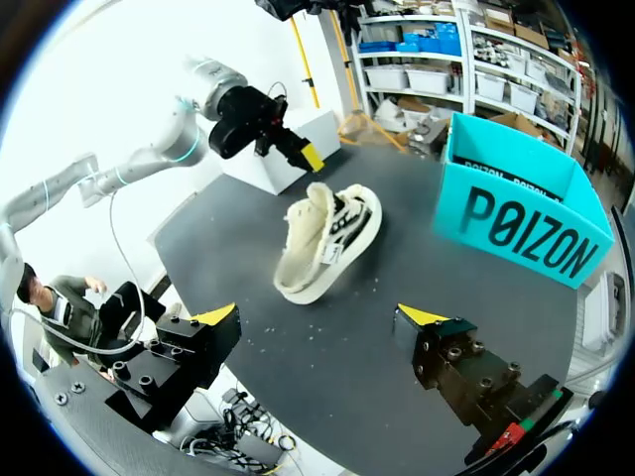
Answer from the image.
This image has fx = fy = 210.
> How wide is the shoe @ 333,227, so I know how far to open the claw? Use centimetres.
13.7 centimetres or so.
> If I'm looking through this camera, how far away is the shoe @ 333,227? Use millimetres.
320 millimetres, roughly.
